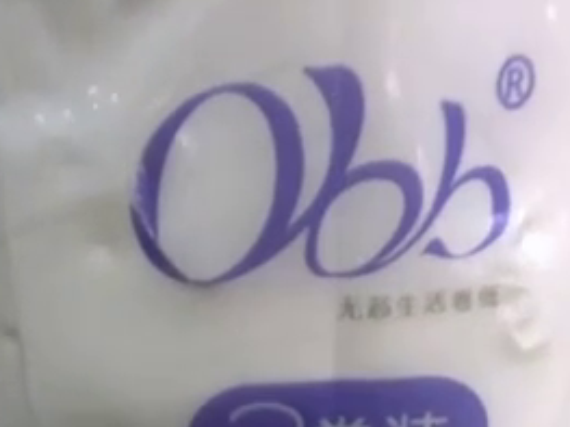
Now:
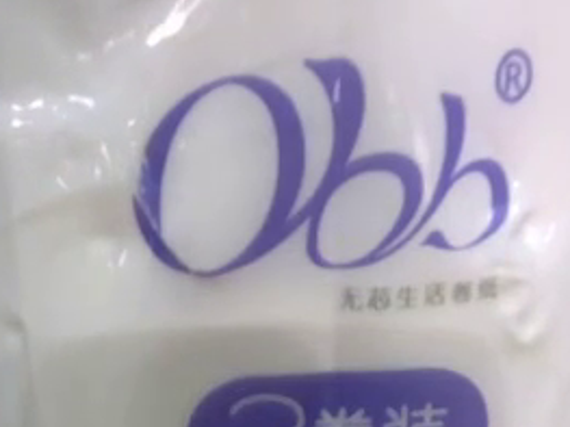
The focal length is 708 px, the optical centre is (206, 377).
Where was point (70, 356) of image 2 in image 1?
moved
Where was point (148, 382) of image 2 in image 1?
moved
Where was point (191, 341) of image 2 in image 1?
moved
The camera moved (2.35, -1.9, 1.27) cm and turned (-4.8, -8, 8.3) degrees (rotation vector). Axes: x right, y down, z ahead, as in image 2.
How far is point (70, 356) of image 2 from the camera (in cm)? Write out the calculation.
In image 1: it moved, so can't triangulate
Depth by eye ≈ 6.4 cm
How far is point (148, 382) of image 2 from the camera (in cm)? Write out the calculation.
In image 1: it moved, so can't triangulate
Depth by eye ≈ 6.3 cm
